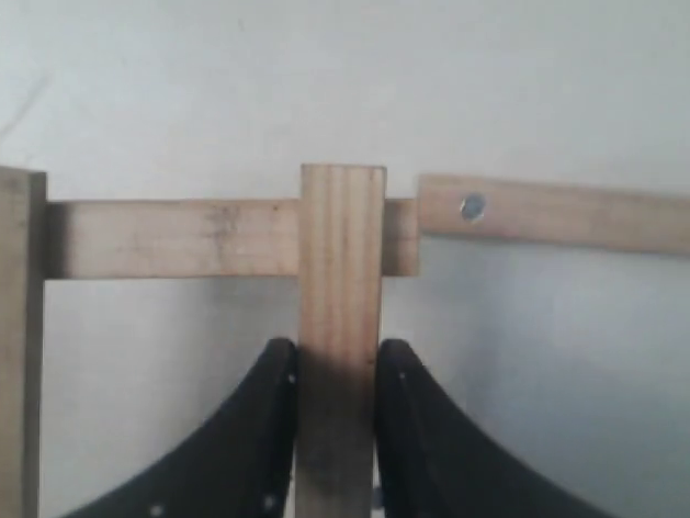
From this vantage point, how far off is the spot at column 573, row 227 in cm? Approximately 16.4 cm
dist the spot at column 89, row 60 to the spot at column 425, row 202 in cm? Approximately 11.6 cm
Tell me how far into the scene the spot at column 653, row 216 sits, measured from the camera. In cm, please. Approximately 16.3 cm
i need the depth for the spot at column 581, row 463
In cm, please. Approximately 17.8 cm
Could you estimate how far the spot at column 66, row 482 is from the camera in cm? Approximately 18.3 cm
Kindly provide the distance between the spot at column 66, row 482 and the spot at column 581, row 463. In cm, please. Approximately 16.8 cm
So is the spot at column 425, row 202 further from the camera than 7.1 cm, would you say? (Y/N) Y
